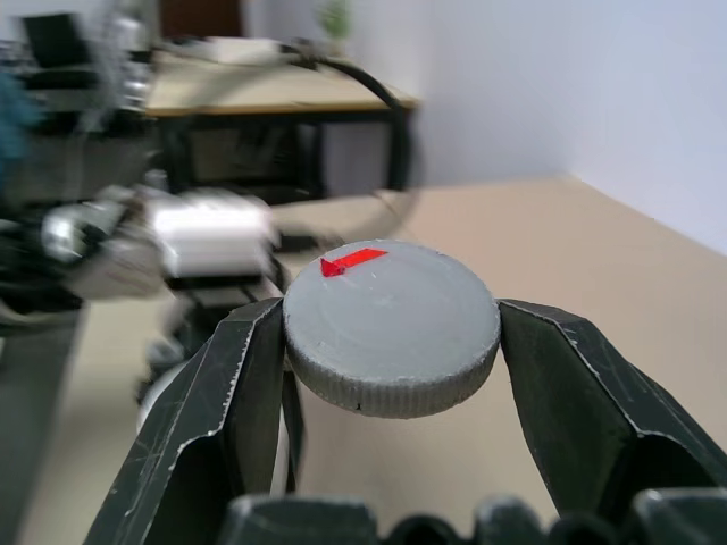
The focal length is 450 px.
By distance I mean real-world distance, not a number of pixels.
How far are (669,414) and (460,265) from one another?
0.197ft

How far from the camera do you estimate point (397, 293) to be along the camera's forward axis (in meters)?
0.10

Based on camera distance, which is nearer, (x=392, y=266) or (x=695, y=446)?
(x=695, y=446)

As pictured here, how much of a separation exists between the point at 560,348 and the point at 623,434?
0.056ft

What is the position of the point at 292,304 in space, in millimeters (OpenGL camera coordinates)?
(-14, -7, -99)

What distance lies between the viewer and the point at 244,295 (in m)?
0.23

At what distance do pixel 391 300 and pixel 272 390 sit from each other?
0.03m

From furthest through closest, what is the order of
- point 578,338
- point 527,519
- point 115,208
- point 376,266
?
point 115,208 > point 376,266 > point 578,338 > point 527,519

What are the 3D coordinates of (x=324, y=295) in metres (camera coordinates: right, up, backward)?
(-0.007, -0.005, -0.102)

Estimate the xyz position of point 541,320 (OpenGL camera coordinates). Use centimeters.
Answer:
(3.5, -0.9, -8.2)

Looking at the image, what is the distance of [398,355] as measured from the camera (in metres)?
0.09

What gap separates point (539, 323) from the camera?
3.24 inches

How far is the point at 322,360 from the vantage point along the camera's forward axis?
0.09 m

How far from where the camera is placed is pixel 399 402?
0.08 meters

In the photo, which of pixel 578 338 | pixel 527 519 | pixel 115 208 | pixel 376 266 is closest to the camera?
pixel 527 519

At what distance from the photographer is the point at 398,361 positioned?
0.09m

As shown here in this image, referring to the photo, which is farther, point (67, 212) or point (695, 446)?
point (67, 212)

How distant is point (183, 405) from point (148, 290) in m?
0.25

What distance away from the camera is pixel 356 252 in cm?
11.7

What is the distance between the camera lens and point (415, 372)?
0.08 m

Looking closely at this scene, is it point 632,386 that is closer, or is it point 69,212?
point 632,386

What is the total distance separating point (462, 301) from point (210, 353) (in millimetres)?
56

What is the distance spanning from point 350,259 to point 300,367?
0.04m
